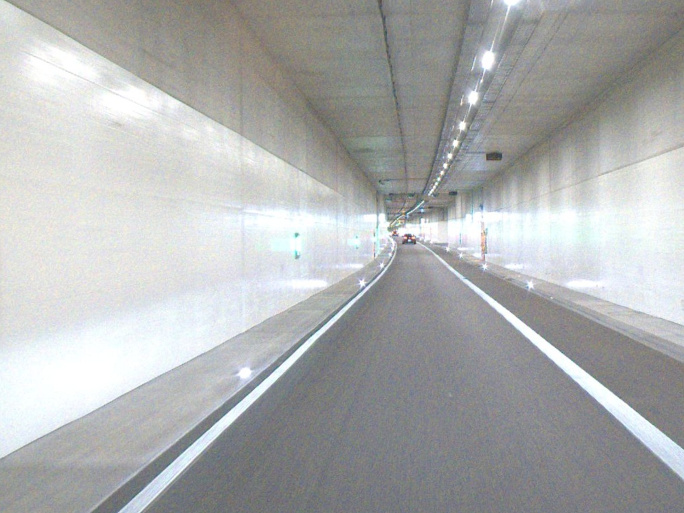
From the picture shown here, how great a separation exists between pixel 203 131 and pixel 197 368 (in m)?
3.20

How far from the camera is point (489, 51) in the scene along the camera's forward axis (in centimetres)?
2024

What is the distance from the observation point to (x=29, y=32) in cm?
791

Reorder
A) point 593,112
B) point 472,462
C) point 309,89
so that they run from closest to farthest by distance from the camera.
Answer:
point 472,462 → point 309,89 → point 593,112

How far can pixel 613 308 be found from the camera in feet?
77.6

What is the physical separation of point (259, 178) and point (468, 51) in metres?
4.39

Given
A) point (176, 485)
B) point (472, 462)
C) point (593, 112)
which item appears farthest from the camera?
point (593, 112)

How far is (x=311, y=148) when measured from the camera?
28064 mm

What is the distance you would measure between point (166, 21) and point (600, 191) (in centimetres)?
1671

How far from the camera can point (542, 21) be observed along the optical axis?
670 inches

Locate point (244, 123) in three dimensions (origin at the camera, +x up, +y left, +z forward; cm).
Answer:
(206, 157, 1723)

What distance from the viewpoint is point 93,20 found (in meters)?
9.42

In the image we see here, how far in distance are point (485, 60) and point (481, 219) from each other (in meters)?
50.7

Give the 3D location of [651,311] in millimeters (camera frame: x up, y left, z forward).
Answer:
(-1063, -6228, 20812)

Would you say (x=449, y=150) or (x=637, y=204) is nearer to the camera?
(x=637, y=204)

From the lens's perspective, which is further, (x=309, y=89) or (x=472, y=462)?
(x=309, y=89)

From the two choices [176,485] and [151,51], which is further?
[151,51]

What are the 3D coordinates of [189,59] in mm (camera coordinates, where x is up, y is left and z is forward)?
(2334, 1881, 13308)

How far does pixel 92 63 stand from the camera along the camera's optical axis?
9.42m

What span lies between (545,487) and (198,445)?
2.74 m

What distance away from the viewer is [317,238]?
29.2m

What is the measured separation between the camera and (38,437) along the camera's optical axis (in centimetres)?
798

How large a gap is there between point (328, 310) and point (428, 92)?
6250 mm
